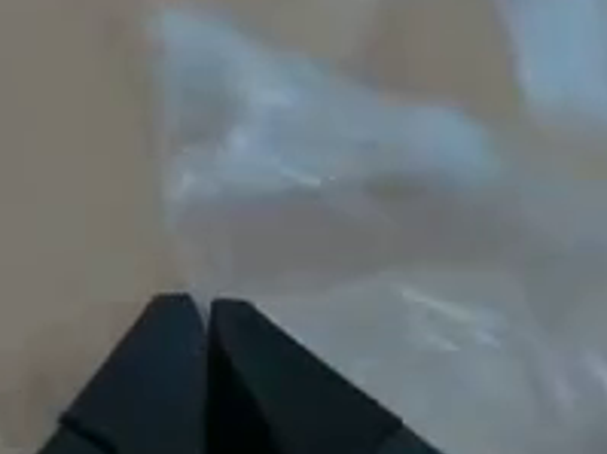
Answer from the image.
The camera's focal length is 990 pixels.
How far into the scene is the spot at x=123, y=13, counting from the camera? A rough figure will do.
18 centimetres

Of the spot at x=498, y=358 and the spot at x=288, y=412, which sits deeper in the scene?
the spot at x=498, y=358

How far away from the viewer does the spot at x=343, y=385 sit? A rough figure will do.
8 centimetres

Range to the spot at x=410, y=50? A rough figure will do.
21 centimetres

